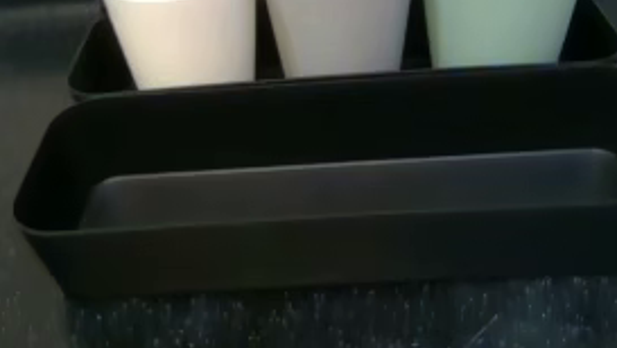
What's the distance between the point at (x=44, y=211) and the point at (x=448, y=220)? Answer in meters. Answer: ~0.158 m
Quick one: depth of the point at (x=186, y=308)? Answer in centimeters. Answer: Looks like 28.8 cm.
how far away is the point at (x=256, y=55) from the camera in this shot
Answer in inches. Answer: I'd estimate 14.3 in.
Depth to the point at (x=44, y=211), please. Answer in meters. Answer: 0.294 m, roughly.
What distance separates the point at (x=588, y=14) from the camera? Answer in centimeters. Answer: Roughly 35.8 cm from the viewpoint.
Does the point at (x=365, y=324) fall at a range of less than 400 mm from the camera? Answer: Yes
